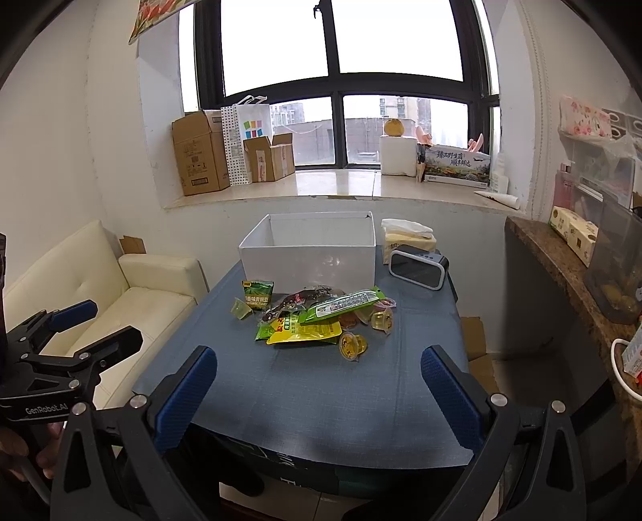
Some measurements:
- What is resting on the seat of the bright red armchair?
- The armchair is cream, not red, and its seat looks empty.
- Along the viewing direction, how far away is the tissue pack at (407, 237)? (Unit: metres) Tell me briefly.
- Somewhere near 0.571 meters.
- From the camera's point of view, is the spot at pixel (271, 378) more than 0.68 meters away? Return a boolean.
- False
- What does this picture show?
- Two black gripper arms with blue pads reach toward a covered table holding an open white box and a pile of packaged snacks, with an armchair to the left and a window behind.
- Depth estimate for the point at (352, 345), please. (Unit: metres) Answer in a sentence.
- It's 0.387 meters away.
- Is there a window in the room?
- Yes, there is.
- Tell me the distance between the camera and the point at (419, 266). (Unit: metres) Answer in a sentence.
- It's roughly 0.512 meters from the lens.
